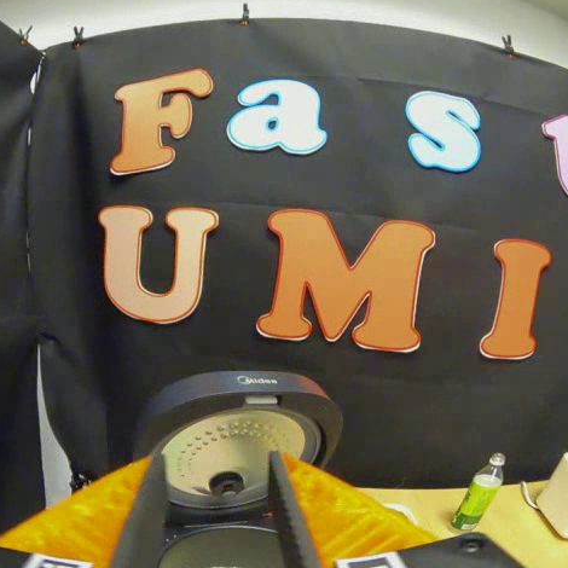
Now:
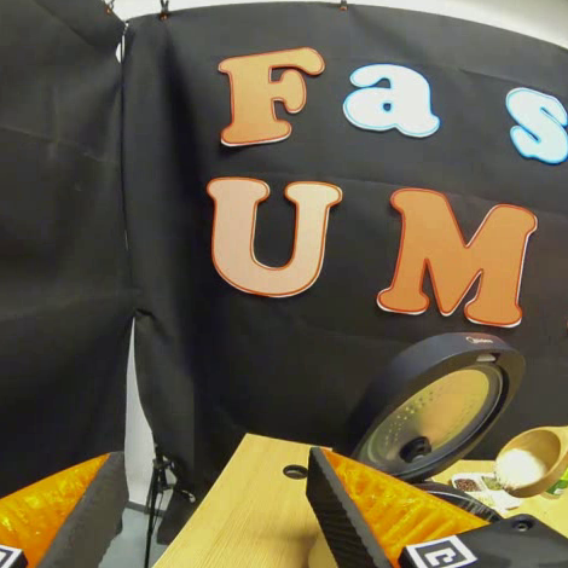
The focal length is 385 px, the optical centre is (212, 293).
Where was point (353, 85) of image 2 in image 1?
[240, 104]
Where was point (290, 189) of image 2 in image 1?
[170, 216]
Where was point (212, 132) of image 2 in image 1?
[104, 161]
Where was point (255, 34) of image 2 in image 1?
[155, 58]
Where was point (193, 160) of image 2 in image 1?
[91, 188]
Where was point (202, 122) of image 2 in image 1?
[98, 151]
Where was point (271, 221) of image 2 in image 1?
[154, 249]
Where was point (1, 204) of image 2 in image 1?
out of view
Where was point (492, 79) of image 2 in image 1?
[394, 85]
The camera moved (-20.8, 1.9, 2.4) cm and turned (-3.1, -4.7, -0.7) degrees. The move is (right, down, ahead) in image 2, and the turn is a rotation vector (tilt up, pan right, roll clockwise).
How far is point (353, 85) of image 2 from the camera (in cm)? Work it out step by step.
Same point in image 1: (240, 104)
Lens distortion: too large to triangulate
Estimated depth ≈ 79.0 cm
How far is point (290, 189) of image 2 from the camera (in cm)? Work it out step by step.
Same point in image 1: (170, 216)
Lens distortion: too large to triangulate
Estimated depth ≈ 87.7 cm
